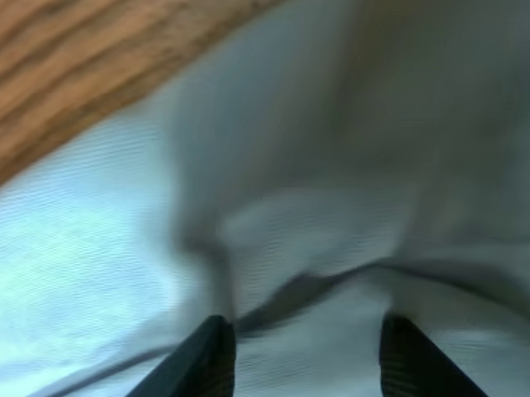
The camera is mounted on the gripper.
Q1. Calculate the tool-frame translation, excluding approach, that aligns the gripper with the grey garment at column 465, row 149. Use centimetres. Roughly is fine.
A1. Right 3cm; up 4cm.

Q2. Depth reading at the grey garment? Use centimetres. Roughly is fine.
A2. 9cm.

